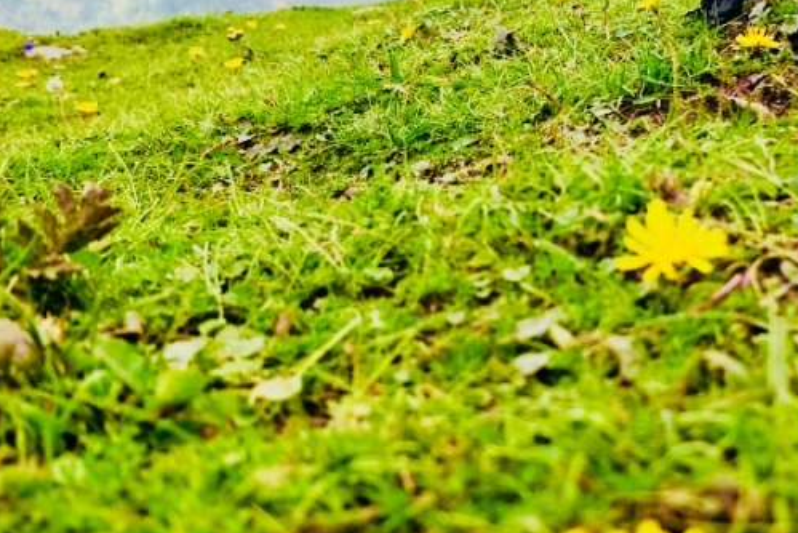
Depth-wise, the yellow flower seen at 670,244 or the point at 797,485: which comes first?
point at 797,485

how far away is the point at 39,432 from the camera in this shot
Report lengths in cm. Digits only.
34.7

If you measured straight from the yellow flower seen at 670,244 to the point at 39,432 with a ruler, what would you get? Report lengths in cm. Digits only.
22.5

The point at 797,485 from the point at 16,247, distance? Report lengths in cm. Digits only.
32.2

Find the distance between the point at 755,452 and the camera. Report lengths in cm. Digits only.
30.5

Range to the point at 16,247? Report lengths in cm. Digits only.
42.9

